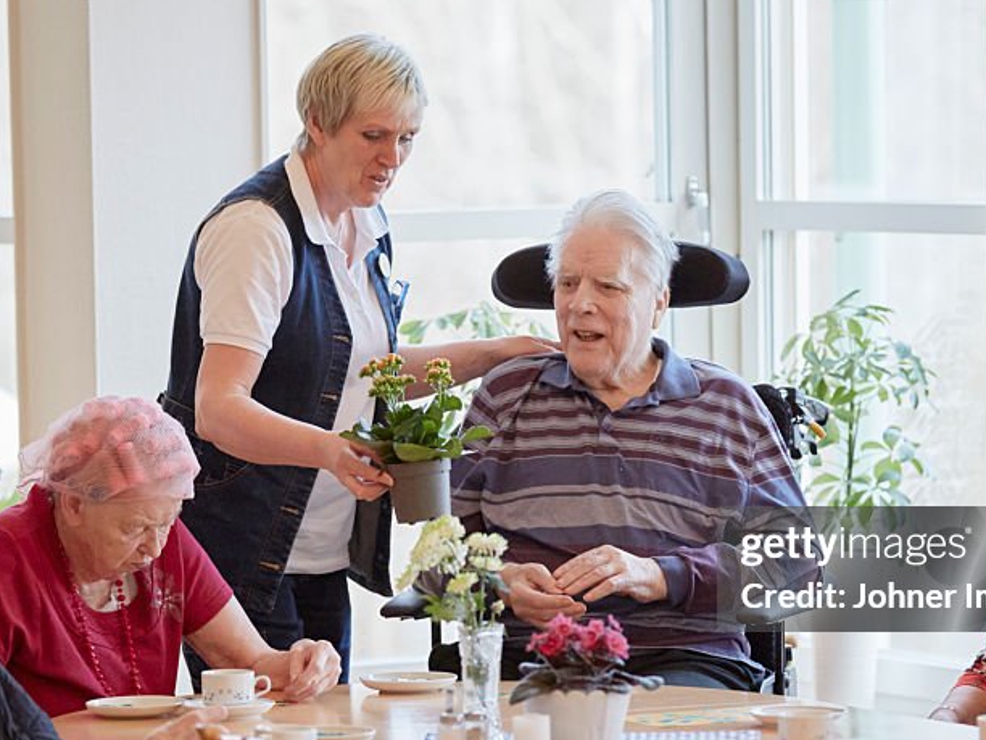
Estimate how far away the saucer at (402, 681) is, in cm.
620.4
